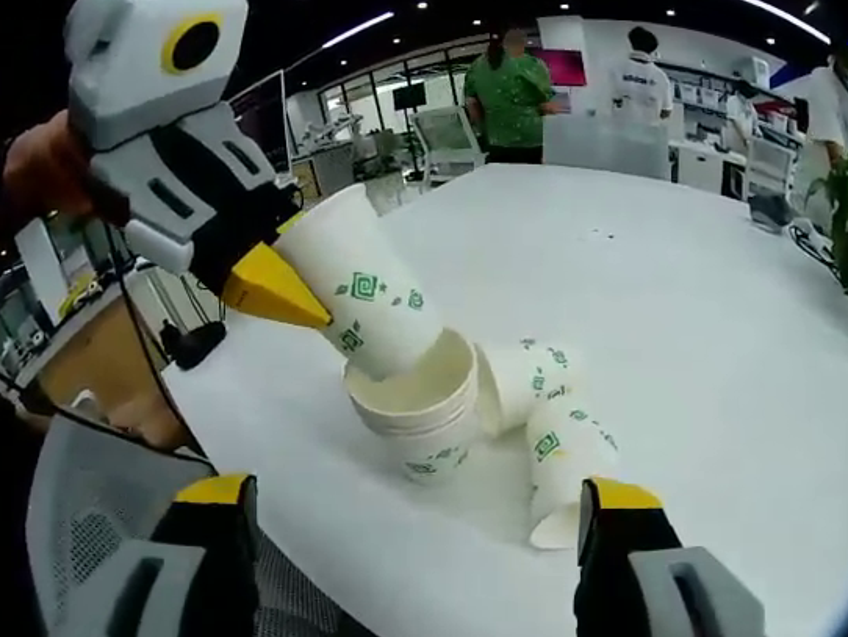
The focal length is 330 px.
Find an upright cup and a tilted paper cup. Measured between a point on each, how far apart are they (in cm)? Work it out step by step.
Upright cup: pixel (412, 409), depth ≈ 16.3 cm
Tilted paper cup: pixel (368, 301), depth ≈ 13.9 cm
Offset across the image ≈ 5.7 cm
Depth offset = 16.3 - 13.9 = 2.4 cm
Straight-line distance = √(offset across the image² + depth offset²) = √(5.7² + 2.4²) = 6.2 cm
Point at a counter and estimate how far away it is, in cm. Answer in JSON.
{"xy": [697, 280], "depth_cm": 34.2}
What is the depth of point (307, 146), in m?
4.359
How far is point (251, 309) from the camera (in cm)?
12.4
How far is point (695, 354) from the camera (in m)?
0.249
